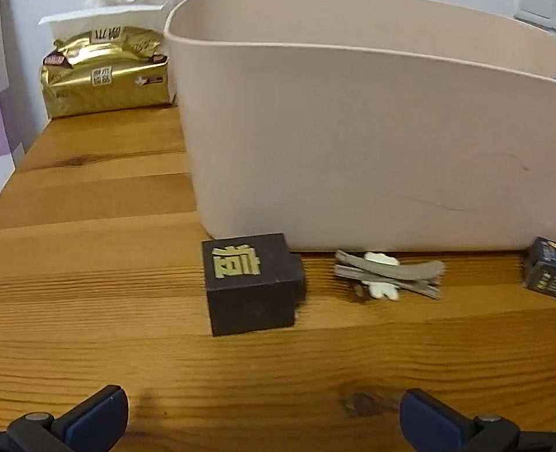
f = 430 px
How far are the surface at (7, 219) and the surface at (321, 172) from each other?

~228 mm

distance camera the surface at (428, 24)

~332 mm

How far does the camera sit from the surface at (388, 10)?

~325 mm

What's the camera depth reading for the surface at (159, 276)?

~225 mm

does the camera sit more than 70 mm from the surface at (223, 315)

yep

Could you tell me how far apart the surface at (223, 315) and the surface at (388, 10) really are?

~287 mm

